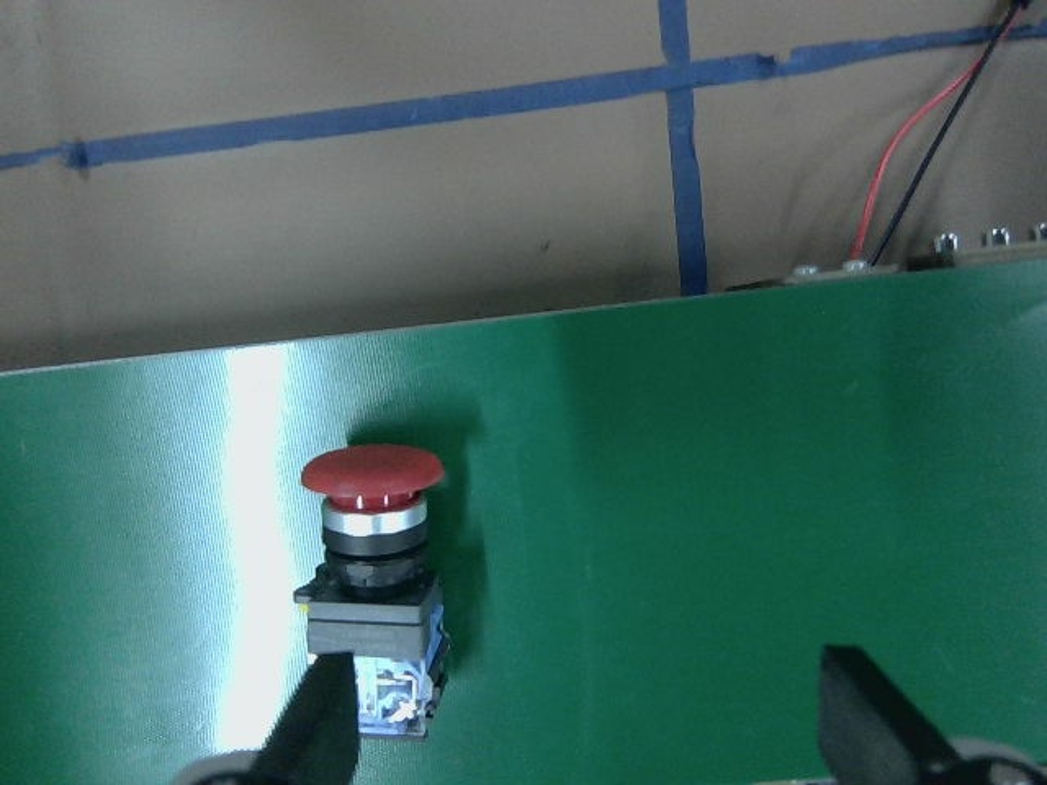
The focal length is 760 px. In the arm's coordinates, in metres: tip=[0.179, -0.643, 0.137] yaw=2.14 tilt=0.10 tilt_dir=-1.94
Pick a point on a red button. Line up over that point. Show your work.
Red button: pixel (372, 478)
Where the gripper would land: (580, 571)
Offset right in the picture ≈ -0.057 m
Offset up in the picture ≈ 0.033 m
Picture right, in the arm's axes = (cos(yaw), sin(yaw)) = (cos(2.14), sin(2.14)) = (-0.539, 0.842)
Picture up, in the arm's axes = (-sin(yaw), cos(yaw)) = (-0.842, -0.539)
Move = offset right * picture right + offset up * picture up = -0.057 * (-0.539, 0.842) + 0.033 * (-0.842, -0.539) = (0.003, -0.066) m
Target = tip + move = (0.179, -0.643) + (0.003, -0.066) = (0.182, -0.709) m
Distance to move = sqrt(0.003^2 + (-0.066)^2) = 0.066 m
Lined up to begin with (within 0.02 m)? 0.066 >= 0.02, so no
